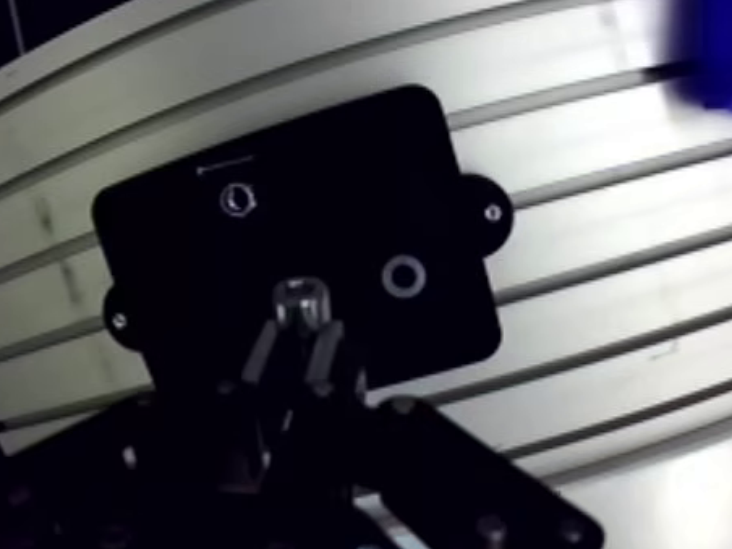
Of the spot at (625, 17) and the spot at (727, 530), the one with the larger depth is the spot at (727, 530).
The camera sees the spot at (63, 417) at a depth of thirty-eight centimetres.
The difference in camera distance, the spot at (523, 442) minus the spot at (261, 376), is twenty-two centimetres.
